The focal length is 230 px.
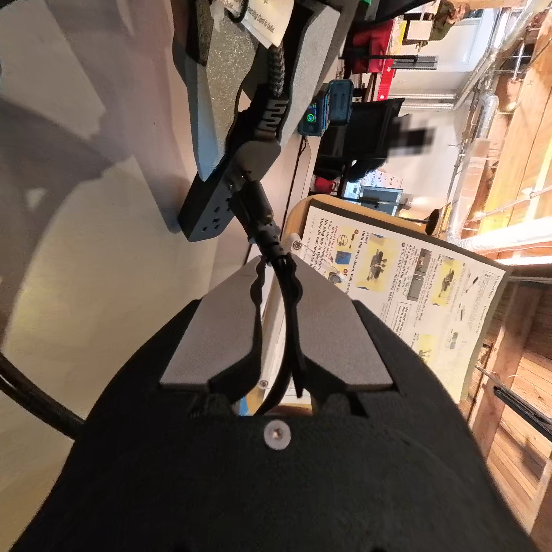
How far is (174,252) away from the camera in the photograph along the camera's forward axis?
224 millimetres

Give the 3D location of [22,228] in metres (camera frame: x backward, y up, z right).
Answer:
(-0.118, 0.024, -0.129)

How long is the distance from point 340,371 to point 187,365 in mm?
45

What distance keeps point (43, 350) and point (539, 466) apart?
4.458 metres

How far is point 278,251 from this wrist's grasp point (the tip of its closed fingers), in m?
0.011

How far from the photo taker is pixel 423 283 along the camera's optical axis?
14.50 inches

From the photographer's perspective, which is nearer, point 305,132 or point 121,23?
point 121,23

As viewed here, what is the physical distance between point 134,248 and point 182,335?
0.448 ft

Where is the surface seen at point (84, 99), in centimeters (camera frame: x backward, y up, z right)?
(-12.9, 9.8, -10.7)

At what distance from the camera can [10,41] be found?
3.93 inches

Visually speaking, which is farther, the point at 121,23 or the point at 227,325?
the point at 121,23

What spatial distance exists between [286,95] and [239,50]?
4.0cm

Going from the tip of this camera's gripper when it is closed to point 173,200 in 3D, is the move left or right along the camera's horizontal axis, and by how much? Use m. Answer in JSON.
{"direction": "left", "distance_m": 0.091}

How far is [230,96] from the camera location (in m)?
0.118

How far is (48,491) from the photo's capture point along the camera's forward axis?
16.3cm

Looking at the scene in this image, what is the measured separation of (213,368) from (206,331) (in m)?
0.016

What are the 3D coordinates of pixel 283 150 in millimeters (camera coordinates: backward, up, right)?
(-419, 227, 13)

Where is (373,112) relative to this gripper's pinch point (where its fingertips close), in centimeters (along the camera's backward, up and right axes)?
(-170.0, 129.6, 77.9)

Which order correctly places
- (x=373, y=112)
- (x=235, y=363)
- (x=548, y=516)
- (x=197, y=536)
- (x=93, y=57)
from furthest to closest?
(x=548, y=516)
(x=373, y=112)
(x=93, y=57)
(x=235, y=363)
(x=197, y=536)

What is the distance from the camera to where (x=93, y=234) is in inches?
5.92

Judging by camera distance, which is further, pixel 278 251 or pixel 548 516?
pixel 548 516

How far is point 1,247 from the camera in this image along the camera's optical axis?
112mm

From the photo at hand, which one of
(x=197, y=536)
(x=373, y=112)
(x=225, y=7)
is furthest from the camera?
(x=373, y=112)

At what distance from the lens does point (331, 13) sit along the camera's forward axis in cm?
12.2

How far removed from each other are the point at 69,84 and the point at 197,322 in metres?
0.147

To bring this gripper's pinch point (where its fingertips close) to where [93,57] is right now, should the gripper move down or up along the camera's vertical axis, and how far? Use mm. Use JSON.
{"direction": "up", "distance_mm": 106}

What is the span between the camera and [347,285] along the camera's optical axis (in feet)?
1.107
